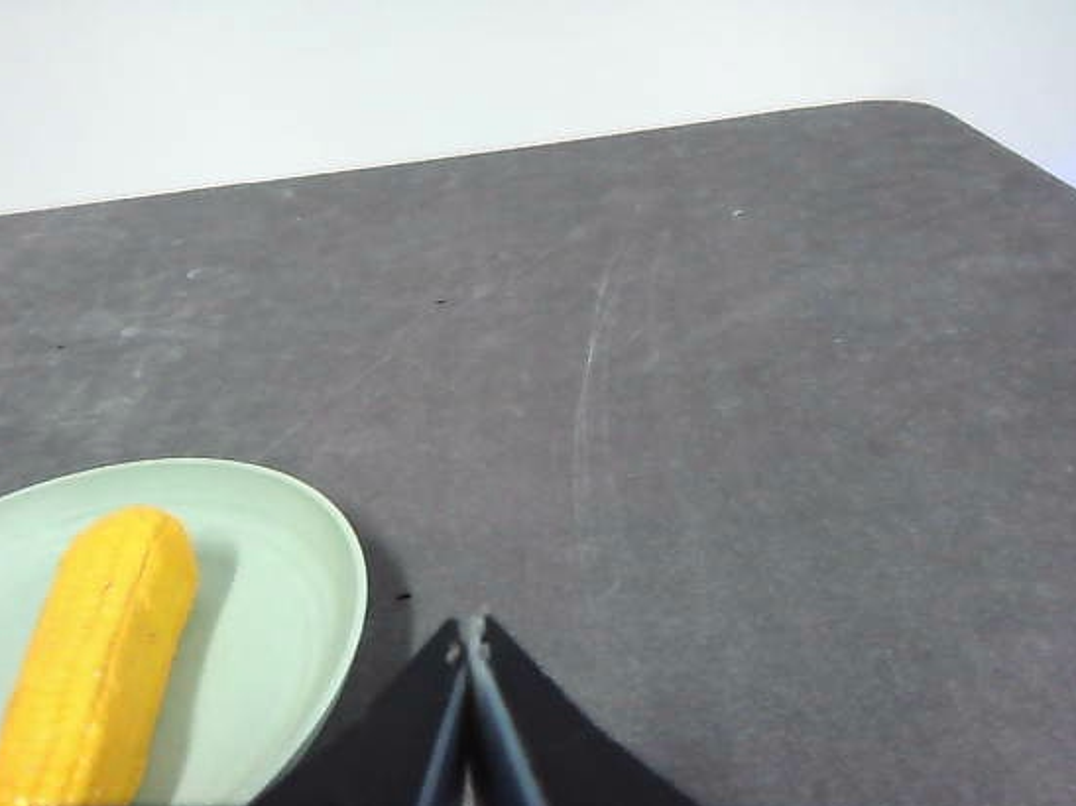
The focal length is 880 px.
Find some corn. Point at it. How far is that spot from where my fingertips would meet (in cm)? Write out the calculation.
Where the fingertips would meet: pixel (469, 640), depth ≈ 13.4 cm
Corn: pixel (81, 718), depth ≈ 23.2 cm
Ahead = object depth − fingertip depth = 23.2 − 13.4 = 9.8 cm
Right of the fingertips ≈ -10.1 cm
Down from the fingertips ≈ 3.9 cm
Distance = √(ahead² + right² + down²) = √(9.8² + (-10.1)² + 3.9²) = 14.6 cm
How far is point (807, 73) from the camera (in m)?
0.70
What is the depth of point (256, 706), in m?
0.27
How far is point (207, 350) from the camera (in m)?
0.49
